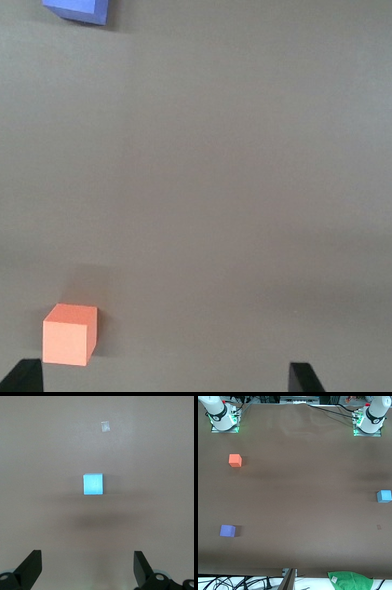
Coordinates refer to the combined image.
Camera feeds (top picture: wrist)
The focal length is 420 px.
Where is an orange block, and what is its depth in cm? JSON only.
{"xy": [69, 335], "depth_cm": 56.4}
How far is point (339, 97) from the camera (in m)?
0.548
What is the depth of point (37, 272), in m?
0.605
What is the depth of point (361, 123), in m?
0.555
